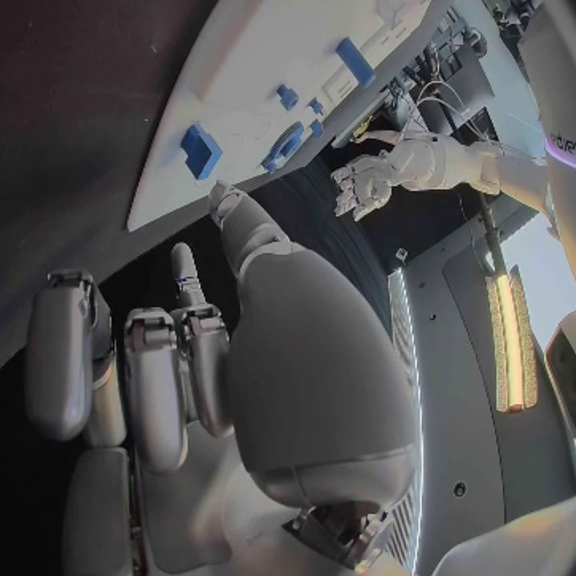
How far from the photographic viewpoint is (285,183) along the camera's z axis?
1.40 m

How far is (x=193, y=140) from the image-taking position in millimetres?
116

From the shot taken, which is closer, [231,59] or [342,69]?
[231,59]

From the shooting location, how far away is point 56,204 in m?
0.06

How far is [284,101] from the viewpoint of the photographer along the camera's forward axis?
0.14m

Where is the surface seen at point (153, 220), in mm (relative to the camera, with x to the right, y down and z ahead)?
(-132, -55, 181)

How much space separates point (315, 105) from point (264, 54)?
19.1 cm

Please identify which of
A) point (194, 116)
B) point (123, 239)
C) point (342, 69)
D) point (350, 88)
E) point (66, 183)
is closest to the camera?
point (66, 183)

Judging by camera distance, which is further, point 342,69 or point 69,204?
point 342,69

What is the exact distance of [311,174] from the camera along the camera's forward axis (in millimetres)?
1916

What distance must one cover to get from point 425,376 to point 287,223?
5.078 ft

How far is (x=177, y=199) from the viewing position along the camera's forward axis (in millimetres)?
184

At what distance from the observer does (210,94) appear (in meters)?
0.09

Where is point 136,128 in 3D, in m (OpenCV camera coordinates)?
(-0.080, -0.072, 0.085)

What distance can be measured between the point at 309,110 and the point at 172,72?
250 mm

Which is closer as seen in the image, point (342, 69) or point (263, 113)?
point (263, 113)

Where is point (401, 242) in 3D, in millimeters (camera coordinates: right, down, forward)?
(1627, -501, 2854)

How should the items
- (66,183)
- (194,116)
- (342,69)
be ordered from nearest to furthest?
1. (66,183)
2. (194,116)
3. (342,69)

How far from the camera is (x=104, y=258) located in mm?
144

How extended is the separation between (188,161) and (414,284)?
297.4cm

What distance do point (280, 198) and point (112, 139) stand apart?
1238 millimetres

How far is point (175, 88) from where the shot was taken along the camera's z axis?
0.283ft
